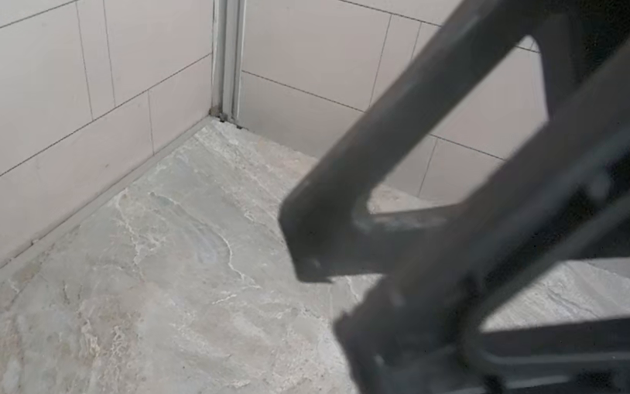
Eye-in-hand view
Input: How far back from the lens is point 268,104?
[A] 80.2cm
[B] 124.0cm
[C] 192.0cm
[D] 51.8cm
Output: A
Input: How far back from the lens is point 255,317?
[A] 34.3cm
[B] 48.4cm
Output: B
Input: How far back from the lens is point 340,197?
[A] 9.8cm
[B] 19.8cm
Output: A
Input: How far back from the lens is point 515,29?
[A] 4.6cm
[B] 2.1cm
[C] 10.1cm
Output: C
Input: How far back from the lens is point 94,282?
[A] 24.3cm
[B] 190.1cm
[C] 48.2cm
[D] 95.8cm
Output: C
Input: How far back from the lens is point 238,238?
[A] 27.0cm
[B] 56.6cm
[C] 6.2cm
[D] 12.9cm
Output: B
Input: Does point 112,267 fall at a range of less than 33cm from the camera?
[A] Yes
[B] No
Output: B
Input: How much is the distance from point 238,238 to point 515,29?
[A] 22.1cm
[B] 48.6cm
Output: B
